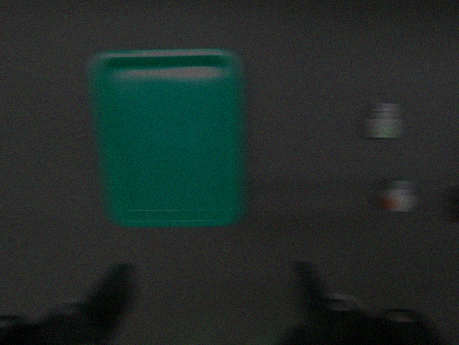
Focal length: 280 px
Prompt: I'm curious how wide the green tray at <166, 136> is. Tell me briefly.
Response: Approximately 26.7 cm.

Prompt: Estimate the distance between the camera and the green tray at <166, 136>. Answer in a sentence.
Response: Its depth is about 55.0 cm.

